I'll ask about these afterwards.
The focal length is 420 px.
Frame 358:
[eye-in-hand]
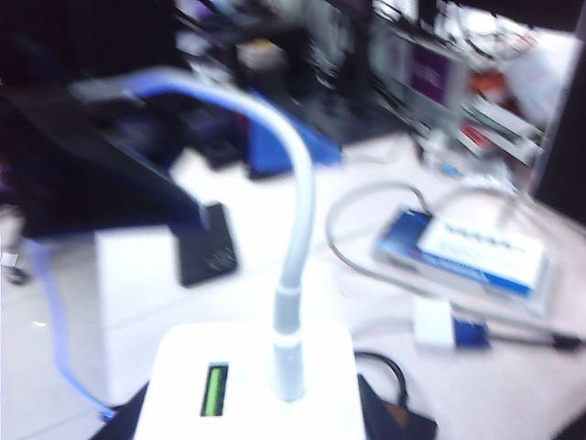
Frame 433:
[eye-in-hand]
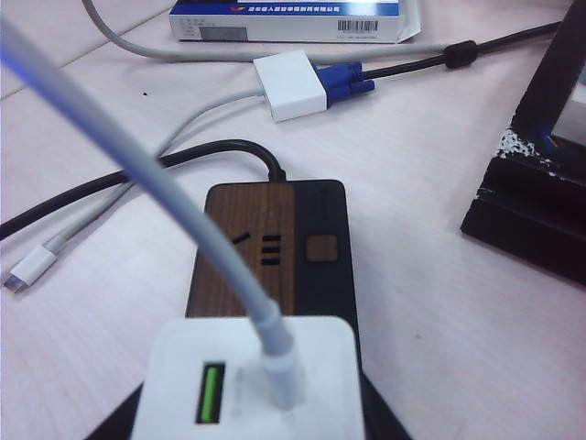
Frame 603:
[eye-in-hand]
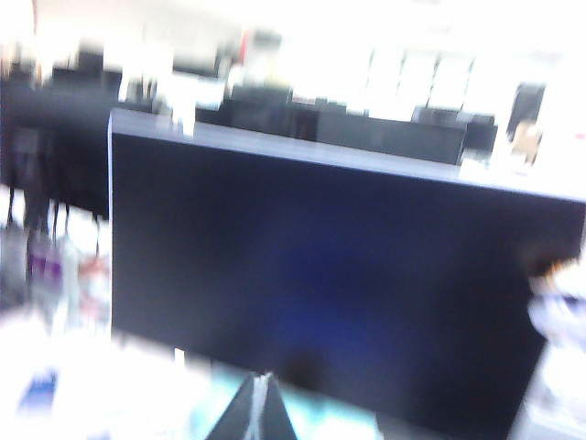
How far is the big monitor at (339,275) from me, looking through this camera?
In this image, the depth of the big monitor at (339,275) is roughly 48.1 centimetres.
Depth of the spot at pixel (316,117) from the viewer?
As far as I can tell, the spot at pixel (316,117) is 83.2 centimetres from the camera.
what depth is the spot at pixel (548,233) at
From the lens, the spot at pixel (548,233) is about 40.3 centimetres away.
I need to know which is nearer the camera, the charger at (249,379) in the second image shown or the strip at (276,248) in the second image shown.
The charger at (249,379) in the second image shown and the strip at (276,248) in the second image shown differ in depth, and the closer of them is the charger.
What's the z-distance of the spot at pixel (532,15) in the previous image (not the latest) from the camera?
As far as I can tell, the spot at pixel (532,15) in the previous image (not the latest) is 36.3 centimetres from the camera.
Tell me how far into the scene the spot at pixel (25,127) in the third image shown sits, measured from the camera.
As far as I can tell, the spot at pixel (25,127) in the third image shown is 98.5 centimetres from the camera.
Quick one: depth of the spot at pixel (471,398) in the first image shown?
The depth of the spot at pixel (471,398) in the first image shown is 40.3 centimetres.
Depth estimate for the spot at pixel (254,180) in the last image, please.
The spot at pixel (254,180) in the last image sits 47.7 centimetres from the camera.
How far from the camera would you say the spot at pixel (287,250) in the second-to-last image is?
The distance between the lens and the spot at pixel (287,250) in the second-to-last image is 18.9 centimetres.
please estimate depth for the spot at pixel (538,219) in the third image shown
The spot at pixel (538,219) in the third image shown sits 40.2 centimetres from the camera.
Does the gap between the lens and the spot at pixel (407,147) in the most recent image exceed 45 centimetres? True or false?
True.
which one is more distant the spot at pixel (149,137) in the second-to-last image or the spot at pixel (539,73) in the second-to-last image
Between the spot at pixel (539,73) in the second-to-last image and the spot at pixel (149,137) in the second-to-last image, the one that lies farther from the camera is the spot at pixel (149,137) in the second-to-last image.
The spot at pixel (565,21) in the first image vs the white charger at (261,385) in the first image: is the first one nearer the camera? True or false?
False.
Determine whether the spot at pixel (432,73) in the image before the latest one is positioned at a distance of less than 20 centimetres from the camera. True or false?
False.
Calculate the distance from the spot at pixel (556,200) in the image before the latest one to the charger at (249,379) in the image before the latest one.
The distance of the spot at pixel (556,200) in the image before the latest one from the charger at (249,379) in the image before the latest one is about 17.5 centimetres.
